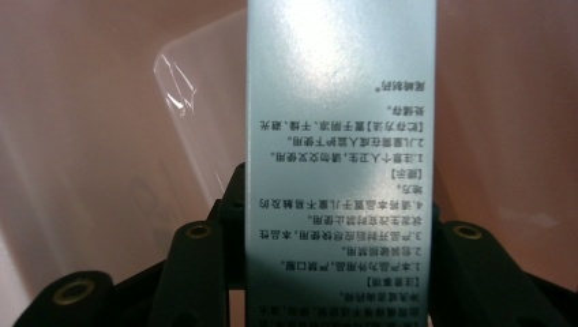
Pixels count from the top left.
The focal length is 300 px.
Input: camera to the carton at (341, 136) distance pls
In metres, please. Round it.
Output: 0.07
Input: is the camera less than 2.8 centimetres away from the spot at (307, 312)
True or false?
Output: false
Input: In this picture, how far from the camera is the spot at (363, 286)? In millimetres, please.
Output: 67
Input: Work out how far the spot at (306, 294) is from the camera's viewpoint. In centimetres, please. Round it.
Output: 7
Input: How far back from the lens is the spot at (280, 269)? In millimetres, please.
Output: 67
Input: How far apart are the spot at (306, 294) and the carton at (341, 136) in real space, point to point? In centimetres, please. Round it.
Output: 4
